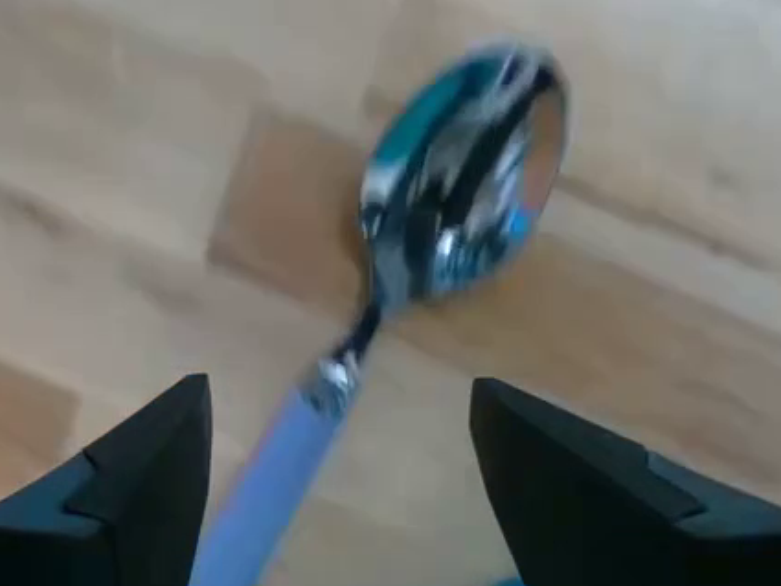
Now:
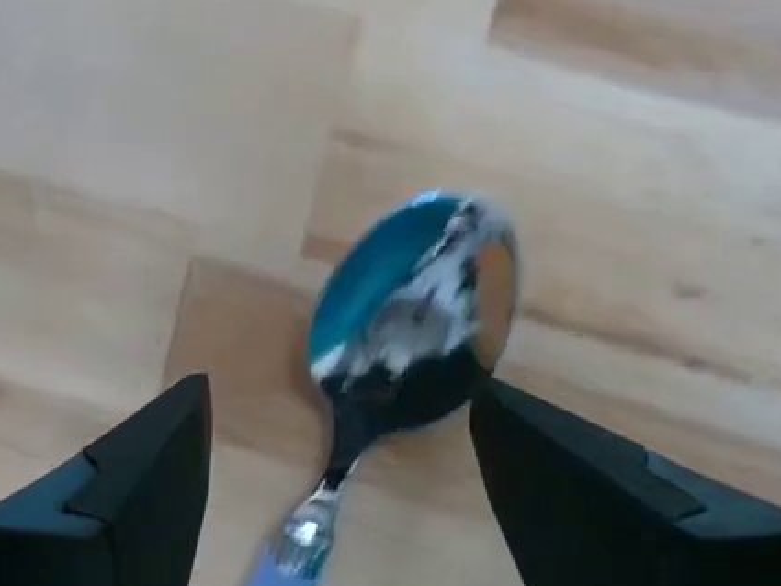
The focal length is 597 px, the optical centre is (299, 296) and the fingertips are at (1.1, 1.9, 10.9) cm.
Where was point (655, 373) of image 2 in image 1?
[677, 253]
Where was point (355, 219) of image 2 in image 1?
[413, 78]
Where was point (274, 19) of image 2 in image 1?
out of view
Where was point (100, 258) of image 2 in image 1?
[169, 102]
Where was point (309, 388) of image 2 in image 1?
[357, 244]
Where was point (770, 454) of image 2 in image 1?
[773, 340]
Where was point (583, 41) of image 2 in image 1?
out of view
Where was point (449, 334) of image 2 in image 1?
[489, 198]
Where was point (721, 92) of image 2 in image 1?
out of view
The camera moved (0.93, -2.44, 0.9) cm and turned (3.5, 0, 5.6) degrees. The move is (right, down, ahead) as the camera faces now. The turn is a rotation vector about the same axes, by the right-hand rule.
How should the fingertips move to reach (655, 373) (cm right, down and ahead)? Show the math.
Match in image 1: (677, 253)
Lens distortion: small
With the camera's turn undone = (677, 253) rotated by (-3.5, 0, -5.6) degrees = (671, 253)
Parallax in y = 253 − 373 = -120 px
Pixels from centre = 253 − 296 = -43 px
Depth = (focal length × move down − pixels from centre × move ahead) / parallax = (597 × (-2.44) − (-43) × 0.9) / (-120) = (-1456.68 − (-38.7)) / (-120) = -1417.98 / (-120) = 11.8 cm
Right of the camera = (x − centre x) × depth / focal length = (655 − 299) × 11.8 / 597 = 7.0 cm
Down from the camera = (y − centre y) × depth / focal length = (373 − 296) × 11.8 / 597 = 1.5 cm
From the fingertips = (right, down, depth) − fingertips = (7.0, 1.5, 11.8) − (1.1, 1.9, 10.9) = (5.9, -0.4, 0.9) cm
Between the fingers? no
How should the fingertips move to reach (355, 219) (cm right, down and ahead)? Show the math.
Match in image 1: (413, 78)
Lens distortion: small
With the camera's turn undone = (413, 78) rotated by (-3.5, 0, -5.6) degrees = (391, 109)
Parallax in y = 109 − 219 = -110 px
Pixels from centre = 109 − 296 = -187 px
Depth = (focal length × move down − pixels from centre × move ahead) / parallax = (597 × (-2.44) − (-187) × 0.9) / (-110) = (-1456.68 − (-168.3)) / (-110) = -1288.38 / (-110) = 11.7 cm
Right of the camera = (x − centre x) × depth / focal length = (355 − 299) × 11.7 / 597 = 1.1 cm
Down from the camera = (y − centre y) × depth / focal length = (219 − 296) × 11.7 / 597 = -1.5 cm
From the fingertips = (right, down, depth) − fingertips = (1.1, -1.5, 11.7) − (1.1, 1.9, 10.9) = (0.0, -3.4, 0.8) cm
Between the fingers? no
